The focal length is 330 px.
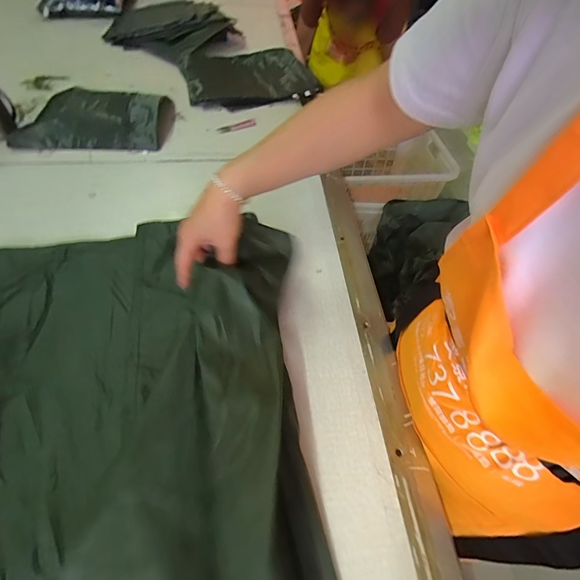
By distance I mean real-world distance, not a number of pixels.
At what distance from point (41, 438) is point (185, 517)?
23.1 centimetres

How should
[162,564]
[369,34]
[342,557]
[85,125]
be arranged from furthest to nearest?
[369,34], [85,125], [342,557], [162,564]

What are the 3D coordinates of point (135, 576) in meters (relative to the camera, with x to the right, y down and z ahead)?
(-0.120, 0.222, 0.259)

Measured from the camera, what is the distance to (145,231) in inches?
22.26

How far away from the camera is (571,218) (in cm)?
17.8

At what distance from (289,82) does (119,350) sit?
2.905 feet

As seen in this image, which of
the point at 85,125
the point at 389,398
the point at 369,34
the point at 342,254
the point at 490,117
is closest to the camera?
the point at 490,117

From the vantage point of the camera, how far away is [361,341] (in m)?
0.50

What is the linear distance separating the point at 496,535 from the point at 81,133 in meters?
1.00

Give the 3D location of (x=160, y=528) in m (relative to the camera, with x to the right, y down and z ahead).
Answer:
(-0.108, 0.200, 0.280)

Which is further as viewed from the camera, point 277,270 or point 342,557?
point 277,270

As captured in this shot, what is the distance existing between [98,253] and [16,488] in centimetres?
34.5

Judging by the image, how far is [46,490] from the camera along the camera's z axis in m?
0.37

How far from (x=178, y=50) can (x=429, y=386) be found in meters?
1.17

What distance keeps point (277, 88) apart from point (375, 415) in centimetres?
90.4

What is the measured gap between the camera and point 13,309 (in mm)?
482

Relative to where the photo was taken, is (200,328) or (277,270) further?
(277,270)

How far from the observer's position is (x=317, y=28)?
1.61 metres

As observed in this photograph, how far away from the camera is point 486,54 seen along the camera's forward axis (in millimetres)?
232

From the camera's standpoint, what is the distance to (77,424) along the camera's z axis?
0.41 meters

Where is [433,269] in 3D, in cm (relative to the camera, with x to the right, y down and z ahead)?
(51.1, -7.5, 118.6)

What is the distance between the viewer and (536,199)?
0.19m
